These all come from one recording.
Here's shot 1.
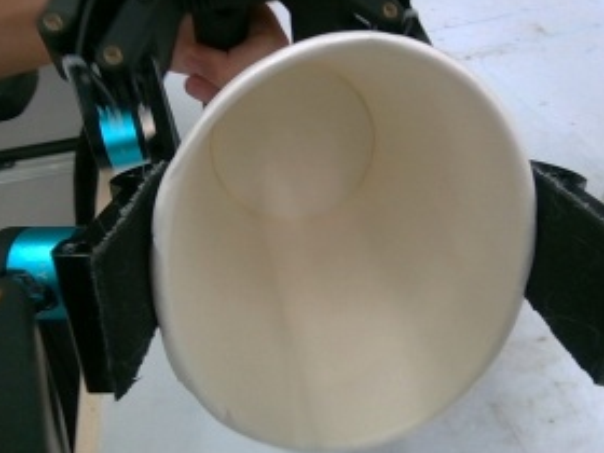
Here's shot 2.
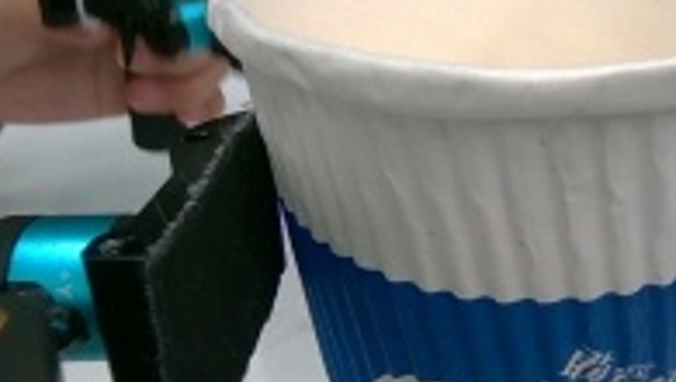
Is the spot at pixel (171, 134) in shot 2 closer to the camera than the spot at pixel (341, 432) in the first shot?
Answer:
no
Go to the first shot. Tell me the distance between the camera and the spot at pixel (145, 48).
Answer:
0.13 m
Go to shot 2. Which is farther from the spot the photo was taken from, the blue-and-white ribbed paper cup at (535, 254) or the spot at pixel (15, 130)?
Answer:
the spot at pixel (15, 130)
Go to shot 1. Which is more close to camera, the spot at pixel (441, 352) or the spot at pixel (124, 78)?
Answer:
the spot at pixel (441, 352)
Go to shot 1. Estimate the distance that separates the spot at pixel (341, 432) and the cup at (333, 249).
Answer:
0.05 m
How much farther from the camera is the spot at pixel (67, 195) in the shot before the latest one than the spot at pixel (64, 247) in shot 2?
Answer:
1.30 m
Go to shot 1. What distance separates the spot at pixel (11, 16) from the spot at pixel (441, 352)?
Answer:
0.31 m
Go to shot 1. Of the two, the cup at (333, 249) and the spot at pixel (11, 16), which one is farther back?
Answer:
the spot at pixel (11, 16)
